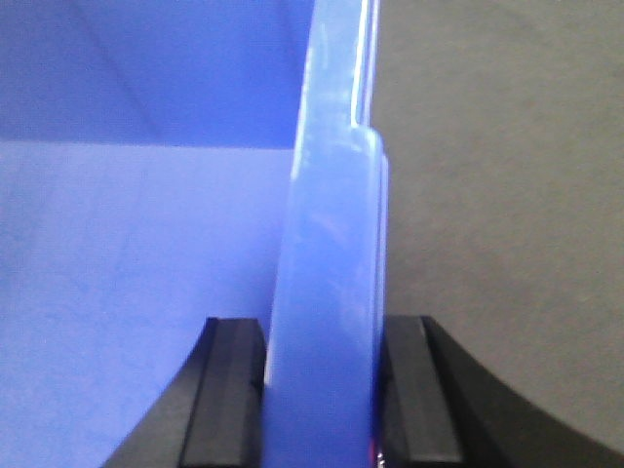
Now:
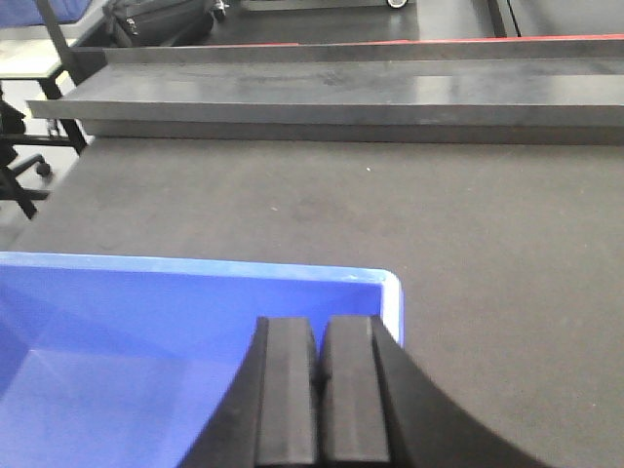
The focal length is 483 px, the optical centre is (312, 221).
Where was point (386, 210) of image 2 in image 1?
out of view
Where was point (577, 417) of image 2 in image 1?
[562, 154]
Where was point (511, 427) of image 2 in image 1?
[498, 163]
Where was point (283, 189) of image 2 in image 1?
out of view
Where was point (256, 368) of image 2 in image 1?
on the gripper
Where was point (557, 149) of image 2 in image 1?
out of view
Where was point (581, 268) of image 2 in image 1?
[588, 32]
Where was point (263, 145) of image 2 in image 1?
out of view
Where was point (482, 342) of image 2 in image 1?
[479, 98]
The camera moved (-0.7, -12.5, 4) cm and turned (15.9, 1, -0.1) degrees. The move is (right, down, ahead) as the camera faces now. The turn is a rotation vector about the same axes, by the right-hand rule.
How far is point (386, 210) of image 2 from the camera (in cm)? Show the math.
Match in image 1: out of view, so can't triangulate
Estimated depth ≈ 75.3 cm
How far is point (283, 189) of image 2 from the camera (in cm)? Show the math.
Match in image 1: out of view, so can't triangulate
Estimated depth ≈ 80.8 cm
